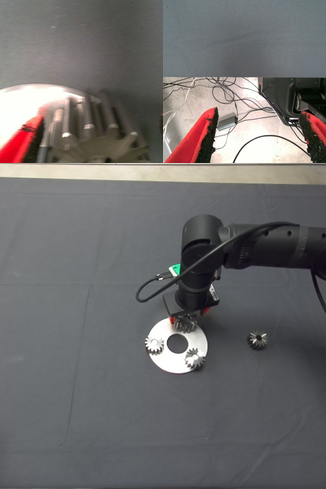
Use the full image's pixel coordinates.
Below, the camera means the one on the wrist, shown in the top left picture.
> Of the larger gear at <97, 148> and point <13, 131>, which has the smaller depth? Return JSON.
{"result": "larger gear at <97, 148>"}
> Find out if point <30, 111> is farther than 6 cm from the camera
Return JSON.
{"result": true}
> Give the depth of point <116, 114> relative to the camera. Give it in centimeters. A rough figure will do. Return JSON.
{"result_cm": 9}
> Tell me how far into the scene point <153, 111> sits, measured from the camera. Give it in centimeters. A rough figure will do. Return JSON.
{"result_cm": 12}
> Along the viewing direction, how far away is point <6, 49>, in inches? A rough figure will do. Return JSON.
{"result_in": 4}
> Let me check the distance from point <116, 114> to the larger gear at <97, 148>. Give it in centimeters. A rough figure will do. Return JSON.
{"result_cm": 2}
